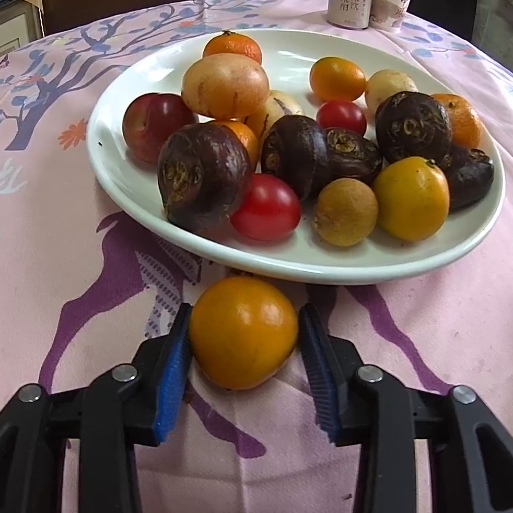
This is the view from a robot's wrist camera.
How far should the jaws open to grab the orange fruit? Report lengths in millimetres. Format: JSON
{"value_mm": 35}
